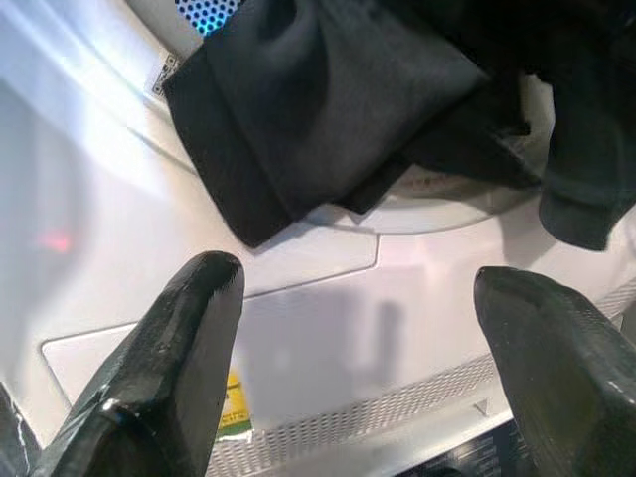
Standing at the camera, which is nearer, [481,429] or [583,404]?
[583,404]

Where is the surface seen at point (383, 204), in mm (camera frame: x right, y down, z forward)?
(35, -21, 239)

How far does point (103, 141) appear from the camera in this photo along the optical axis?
170mm

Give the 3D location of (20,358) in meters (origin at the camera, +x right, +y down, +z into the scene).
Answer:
(-0.137, 0.054, 0.178)

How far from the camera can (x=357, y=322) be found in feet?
0.800

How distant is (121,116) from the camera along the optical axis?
16.9cm

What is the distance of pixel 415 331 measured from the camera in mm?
269

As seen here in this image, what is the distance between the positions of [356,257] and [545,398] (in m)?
0.167

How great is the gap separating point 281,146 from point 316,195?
0.025 m

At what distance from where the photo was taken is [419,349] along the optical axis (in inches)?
10.92

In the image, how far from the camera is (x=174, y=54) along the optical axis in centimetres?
16.5

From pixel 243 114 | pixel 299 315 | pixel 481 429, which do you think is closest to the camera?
pixel 243 114

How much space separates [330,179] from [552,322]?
10.9 centimetres

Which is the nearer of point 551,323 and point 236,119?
point 551,323

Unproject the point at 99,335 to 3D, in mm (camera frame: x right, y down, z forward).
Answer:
(-105, 45, 186)

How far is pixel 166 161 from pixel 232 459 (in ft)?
0.624

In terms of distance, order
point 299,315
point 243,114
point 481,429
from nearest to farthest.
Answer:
1. point 243,114
2. point 299,315
3. point 481,429

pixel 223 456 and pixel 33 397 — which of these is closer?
pixel 33 397

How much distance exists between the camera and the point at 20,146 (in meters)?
0.160

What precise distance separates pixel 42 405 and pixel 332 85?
0.201 m

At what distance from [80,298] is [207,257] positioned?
0.389 ft

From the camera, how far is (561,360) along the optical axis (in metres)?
0.067

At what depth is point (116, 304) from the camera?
0.184m
